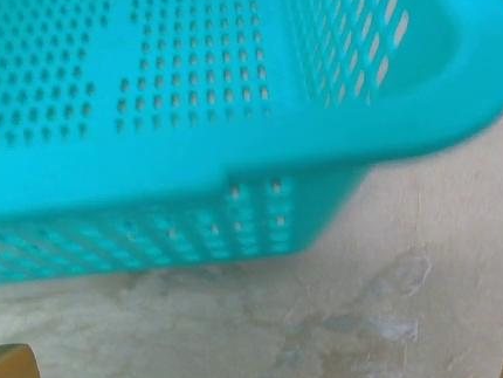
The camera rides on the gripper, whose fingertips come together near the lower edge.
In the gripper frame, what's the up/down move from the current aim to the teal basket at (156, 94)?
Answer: Up: 0.6 inches.
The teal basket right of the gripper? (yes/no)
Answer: No.
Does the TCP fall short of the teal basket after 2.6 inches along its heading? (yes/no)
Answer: Yes.
